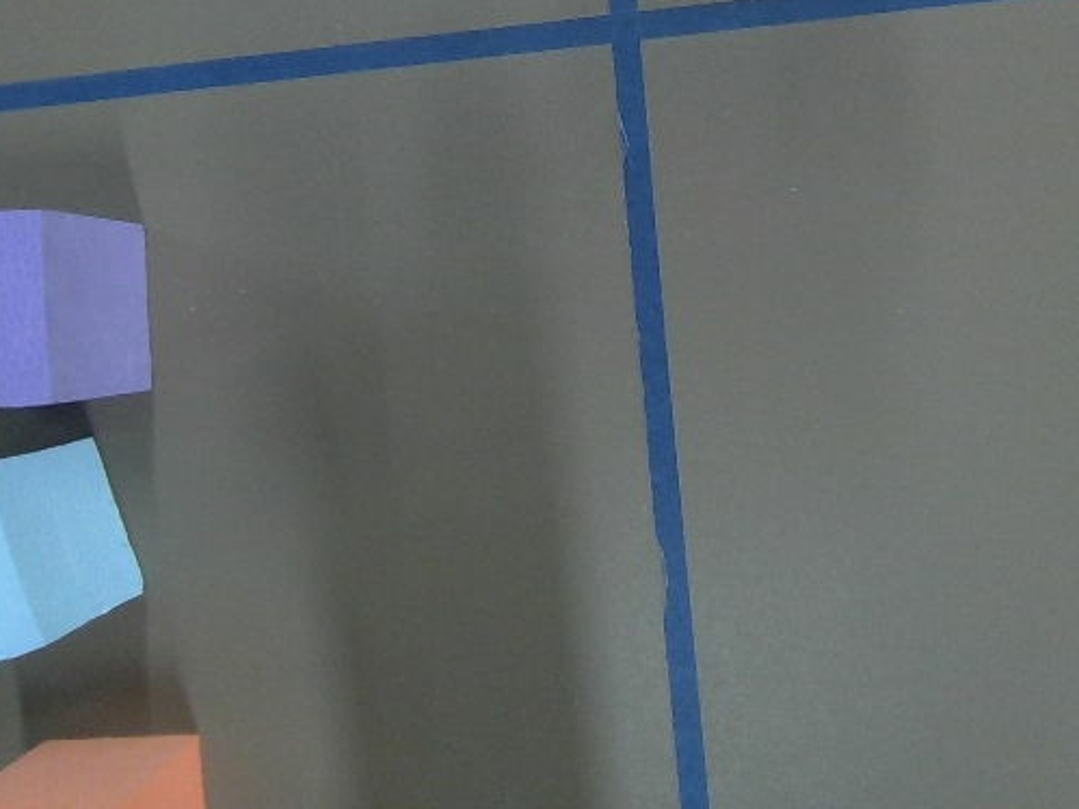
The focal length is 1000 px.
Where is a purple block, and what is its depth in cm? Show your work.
Position in the image: (24, 301)
Edge pixels: (19, 210), (27, 405)
Size in pixels = √((27 − 19)² + (405 − 210)²) = 195 px
Actual size ≈ 6.0 cm
Depth = focal length × actual size / size in pixels = 1000 × 6.0 / 195 = 30.8 cm
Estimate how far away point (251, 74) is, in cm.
36.3
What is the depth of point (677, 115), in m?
0.351
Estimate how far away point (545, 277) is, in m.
0.355
